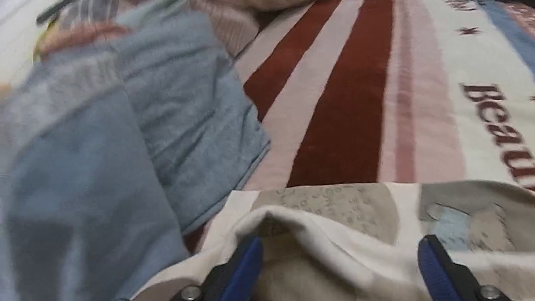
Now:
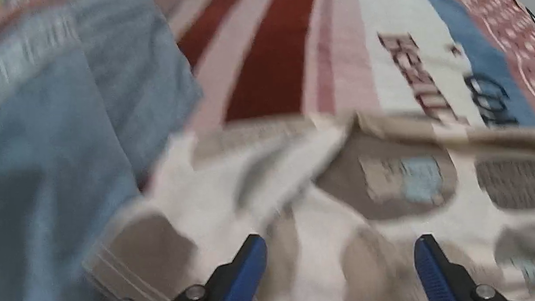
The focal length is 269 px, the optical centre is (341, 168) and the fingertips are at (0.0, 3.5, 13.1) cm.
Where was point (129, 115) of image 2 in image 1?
[184, 159]
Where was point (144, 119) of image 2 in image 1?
[202, 166]
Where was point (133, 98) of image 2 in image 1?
[190, 141]
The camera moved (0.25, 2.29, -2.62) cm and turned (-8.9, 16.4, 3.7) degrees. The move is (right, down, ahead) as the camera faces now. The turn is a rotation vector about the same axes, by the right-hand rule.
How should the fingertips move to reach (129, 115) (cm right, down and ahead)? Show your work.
In image 1: (184, 159)
Lens distortion: too large to triangulate
Depth by eye ~ 19.1 cm
Right of the camera ~ -20.0 cm
Down from the camera ~ -5.0 cm
Offset = (right, down, depth) - fingertips = (-20.0, -5.0, 19.1) - (0.0, 3.5, 13.1) = (-20.0, -8.5, 6.0) cm
Between the fingers? no
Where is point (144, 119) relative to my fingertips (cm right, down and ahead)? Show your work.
In image 1: (202, 166)
Lens distortion: too large to triangulate
Depth by eye ~ 19.8 cm
Right of the camera ~ -18.3 cm
Down from the camera ~ -4.5 cm
Offset = (right, down, depth) - fingertips = (-18.3, -4.5, 19.8) - (0.0, 3.5, 13.1) = (-18.3, -8.0, 6.7) cm
Between the fingers? no
